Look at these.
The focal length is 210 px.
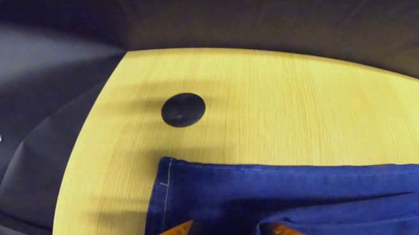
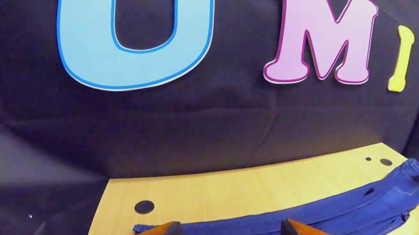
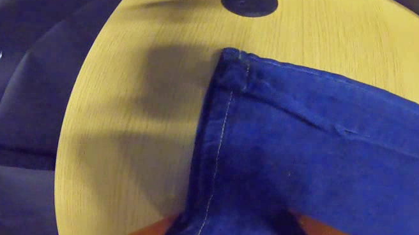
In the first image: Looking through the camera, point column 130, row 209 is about 18.2 cm away.
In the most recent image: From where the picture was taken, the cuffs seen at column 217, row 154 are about 14.8 cm away.
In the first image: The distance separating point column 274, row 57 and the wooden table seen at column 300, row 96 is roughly 8.5 cm.
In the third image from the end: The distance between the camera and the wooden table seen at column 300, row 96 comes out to 24.9 cm.
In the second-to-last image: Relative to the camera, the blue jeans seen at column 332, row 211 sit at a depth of 39.8 cm.
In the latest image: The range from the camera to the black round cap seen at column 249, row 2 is 17.5 cm.
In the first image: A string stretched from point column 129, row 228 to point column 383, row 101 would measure 40.5 cm.
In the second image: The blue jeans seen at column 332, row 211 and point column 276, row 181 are 19.7 cm apart.
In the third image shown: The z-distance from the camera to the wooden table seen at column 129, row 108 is 16.4 cm.
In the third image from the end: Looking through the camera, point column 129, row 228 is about 17.1 cm away.
